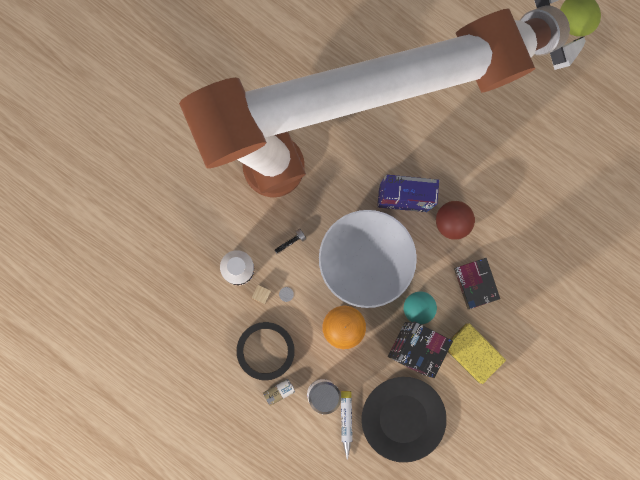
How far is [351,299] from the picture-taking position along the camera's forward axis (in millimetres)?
2393

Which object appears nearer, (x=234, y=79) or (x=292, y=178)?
(x=234, y=79)

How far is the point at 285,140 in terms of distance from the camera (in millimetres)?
2303

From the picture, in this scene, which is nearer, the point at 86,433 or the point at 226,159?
the point at 226,159

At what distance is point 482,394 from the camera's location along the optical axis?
7.957 ft

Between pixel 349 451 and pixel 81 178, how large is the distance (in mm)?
657

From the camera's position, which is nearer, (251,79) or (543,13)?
(543,13)

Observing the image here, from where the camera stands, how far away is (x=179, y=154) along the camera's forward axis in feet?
7.994

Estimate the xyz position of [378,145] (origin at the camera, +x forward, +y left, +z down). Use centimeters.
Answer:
(244.7, -10.2, -16.4)

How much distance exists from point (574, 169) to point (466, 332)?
0.346 m

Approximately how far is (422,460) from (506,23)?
2.811ft

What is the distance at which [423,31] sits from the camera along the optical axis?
8.079 ft

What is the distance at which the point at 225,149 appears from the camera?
1707mm

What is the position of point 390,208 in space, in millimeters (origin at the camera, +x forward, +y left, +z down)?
(2434, -122, -54)

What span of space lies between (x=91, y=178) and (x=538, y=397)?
2.814ft

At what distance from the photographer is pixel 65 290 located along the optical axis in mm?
2416

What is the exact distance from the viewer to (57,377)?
240.7 cm
